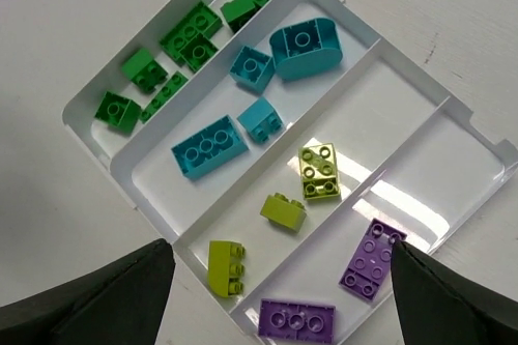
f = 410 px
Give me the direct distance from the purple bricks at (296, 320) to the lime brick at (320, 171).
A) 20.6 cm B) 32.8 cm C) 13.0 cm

C)

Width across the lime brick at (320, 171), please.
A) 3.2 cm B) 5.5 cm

A)

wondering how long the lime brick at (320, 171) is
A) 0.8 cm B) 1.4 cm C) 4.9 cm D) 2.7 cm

C)

